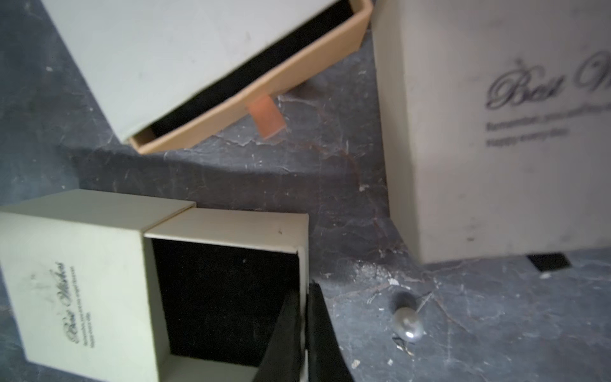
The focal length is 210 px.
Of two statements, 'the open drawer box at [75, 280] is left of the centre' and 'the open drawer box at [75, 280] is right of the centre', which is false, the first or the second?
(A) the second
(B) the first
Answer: (A) the second
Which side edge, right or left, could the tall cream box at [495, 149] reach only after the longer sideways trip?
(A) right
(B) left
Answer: (B) left
